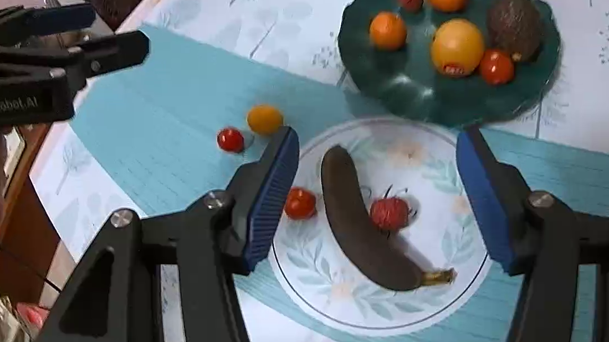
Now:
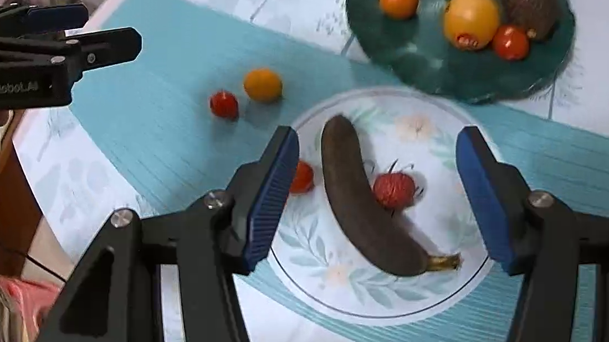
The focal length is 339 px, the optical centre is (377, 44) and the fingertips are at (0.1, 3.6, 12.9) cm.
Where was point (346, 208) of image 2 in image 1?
[346, 230]
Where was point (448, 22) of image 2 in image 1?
[435, 51]
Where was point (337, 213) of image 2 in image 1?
[338, 235]
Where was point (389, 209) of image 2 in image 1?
[384, 232]
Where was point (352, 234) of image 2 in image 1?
[352, 254]
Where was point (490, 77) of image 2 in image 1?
[477, 102]
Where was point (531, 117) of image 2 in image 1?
[518, 137]
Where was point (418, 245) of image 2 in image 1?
[412, 263]
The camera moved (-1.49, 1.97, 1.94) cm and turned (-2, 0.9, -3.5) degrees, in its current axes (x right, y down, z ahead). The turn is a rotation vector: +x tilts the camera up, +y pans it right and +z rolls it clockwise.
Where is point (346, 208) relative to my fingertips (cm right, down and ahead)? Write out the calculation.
In image 1: (346, 230)
Lens distortion: too large to triangulate
Depth by eye ≈ 21.3 cm
Right of the camera ≈ -2.1 cm
Down from the camera ≈ 11.3 cm
Offset = (right, down, depth) − fingertips = (-2.1, 11.3, 21.3) − (0.1, 3.6, 12.9) = (-2.2, 7.7, 8.4) cm
Between the fingers? no
